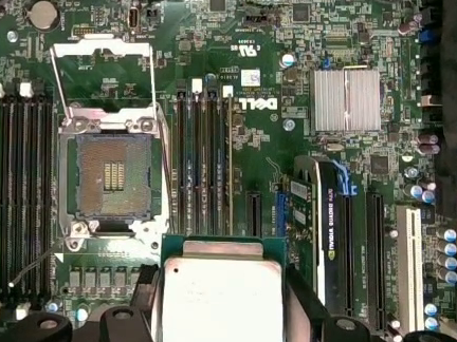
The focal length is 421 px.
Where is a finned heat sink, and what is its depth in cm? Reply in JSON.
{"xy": [348, 100], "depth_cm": 28.0}
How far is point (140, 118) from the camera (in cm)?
28.6
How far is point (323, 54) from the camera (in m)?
0.291
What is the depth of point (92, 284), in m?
0.281
